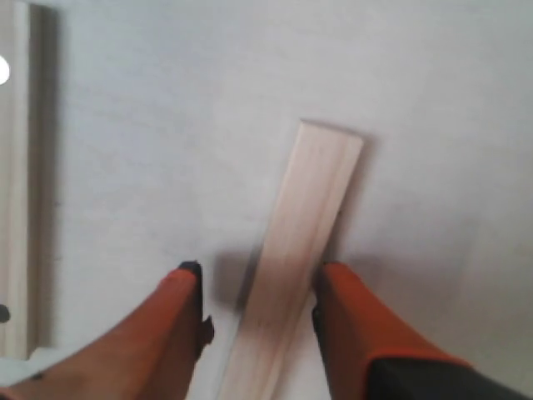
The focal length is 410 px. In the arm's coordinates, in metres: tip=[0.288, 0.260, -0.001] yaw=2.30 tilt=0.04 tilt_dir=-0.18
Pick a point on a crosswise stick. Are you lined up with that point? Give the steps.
Crosswise stick: at (325, 156)
Going straight down, the gripper lands at: (264, 278)
Error right in the image ≈ 0.016 m
Error up in the image ≈ 0.038 m
Image right, in the arm's axes = (cos(yaw), sin(yaw)) = (cos(2.30), sin(2.30)) = (-0.666, 0.746)
Image up, in the arm's axes = (-sin(yaw), cos(yaw)) = (-0.746, -0.666)
Move = error right × image right + error up × image up = 0.016 × (-0.666, 0.746) + 0.038 × (-0.746, -0.666) = (-0.039, -0.013) m
Goal = tip + move = (0.288, 0.260) + (-0.039, -0.013) = (0.249, 0.247) m
Length of the move = √((-0.039)² + (-0.013)²) = 0.041 m
Lined up (within 0.02 m)? 0.041 ≥ 0.02, so no
